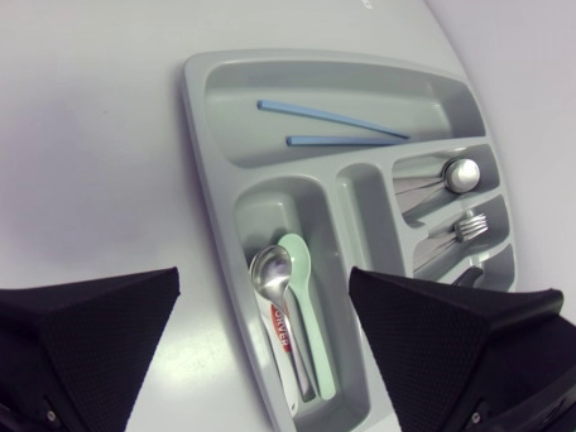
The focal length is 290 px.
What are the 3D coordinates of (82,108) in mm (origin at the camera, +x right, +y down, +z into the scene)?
(-134, -70, 144)

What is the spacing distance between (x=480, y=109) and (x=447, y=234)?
0.177 meters

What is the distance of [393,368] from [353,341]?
0.108 meters

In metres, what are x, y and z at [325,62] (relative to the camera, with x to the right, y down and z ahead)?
(0.030, -0.114, 0.193)

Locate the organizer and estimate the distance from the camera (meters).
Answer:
[206,153], 0.148 meters

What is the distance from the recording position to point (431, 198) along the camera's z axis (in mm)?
287

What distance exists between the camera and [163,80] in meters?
0.173

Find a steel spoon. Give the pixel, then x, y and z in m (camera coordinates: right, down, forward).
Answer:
(273, 273), at (-0.009, 0.037, 0.180)

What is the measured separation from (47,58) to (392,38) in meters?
0.399

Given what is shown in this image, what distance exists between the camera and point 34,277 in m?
0.118

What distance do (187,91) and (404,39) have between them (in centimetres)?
35.9

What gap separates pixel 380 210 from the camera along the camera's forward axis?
199 millimetres

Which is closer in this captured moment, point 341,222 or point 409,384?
point 409,384

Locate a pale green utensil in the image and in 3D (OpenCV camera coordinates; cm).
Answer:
(315, 325), at (2.0, 7.7, 19.3)

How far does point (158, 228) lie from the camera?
0.530ft

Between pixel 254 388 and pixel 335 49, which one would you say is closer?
pixel 254 388

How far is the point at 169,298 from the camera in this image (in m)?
0.093

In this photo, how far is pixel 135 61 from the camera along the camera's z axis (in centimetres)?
16.4

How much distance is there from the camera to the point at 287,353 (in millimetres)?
184

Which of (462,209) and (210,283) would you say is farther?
(462,209)
